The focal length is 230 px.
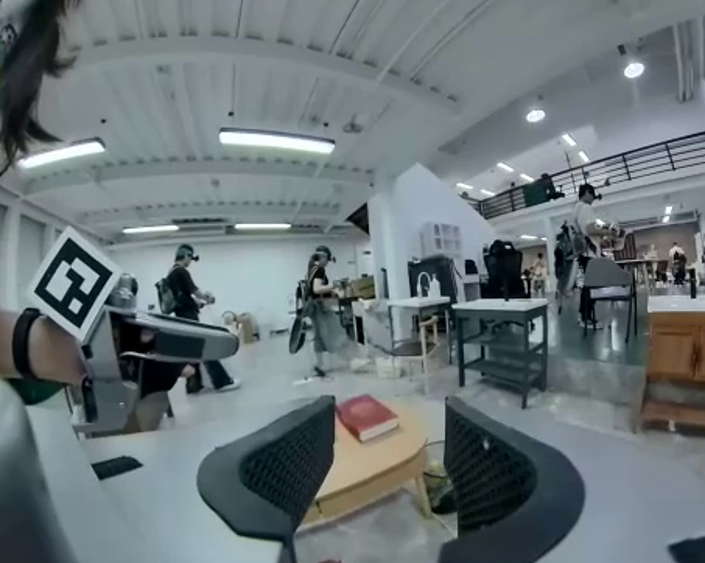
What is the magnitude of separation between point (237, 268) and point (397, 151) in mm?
4602

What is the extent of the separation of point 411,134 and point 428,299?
2.112 m

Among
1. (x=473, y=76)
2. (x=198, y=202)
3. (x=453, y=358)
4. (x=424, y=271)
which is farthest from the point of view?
(x=198, y=202)

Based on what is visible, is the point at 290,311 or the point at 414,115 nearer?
the point at 414,115

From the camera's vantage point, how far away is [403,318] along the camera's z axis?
3346mm

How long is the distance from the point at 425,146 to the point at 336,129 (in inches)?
43.36

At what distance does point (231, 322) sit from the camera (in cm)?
331.7

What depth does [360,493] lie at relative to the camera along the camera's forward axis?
1.903ft

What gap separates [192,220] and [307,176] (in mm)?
3397

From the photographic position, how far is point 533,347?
54.71 inches

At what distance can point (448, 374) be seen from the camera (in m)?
2.289

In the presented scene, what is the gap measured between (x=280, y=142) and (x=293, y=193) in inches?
88.97

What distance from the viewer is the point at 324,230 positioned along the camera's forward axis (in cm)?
615.2

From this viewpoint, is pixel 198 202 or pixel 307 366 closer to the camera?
pixel 307 366

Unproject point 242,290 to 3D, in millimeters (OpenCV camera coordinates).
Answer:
(-2749, 204, 5662)

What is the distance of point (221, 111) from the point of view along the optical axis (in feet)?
6.605

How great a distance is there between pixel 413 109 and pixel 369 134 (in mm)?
657

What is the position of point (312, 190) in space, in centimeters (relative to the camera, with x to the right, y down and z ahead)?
(-78.7, -172.3, 432.3)

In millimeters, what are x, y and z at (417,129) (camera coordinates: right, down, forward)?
(767, -1896, 2555)

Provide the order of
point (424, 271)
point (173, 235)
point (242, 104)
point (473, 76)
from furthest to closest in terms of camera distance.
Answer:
1. point (173, 235)
2. point (424, 271)
3. point (242, 104)
4. point (473, 76)

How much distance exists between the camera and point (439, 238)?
462.6 centimetres

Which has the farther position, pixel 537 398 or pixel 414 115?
pixel 414 115

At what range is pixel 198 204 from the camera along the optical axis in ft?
14.186
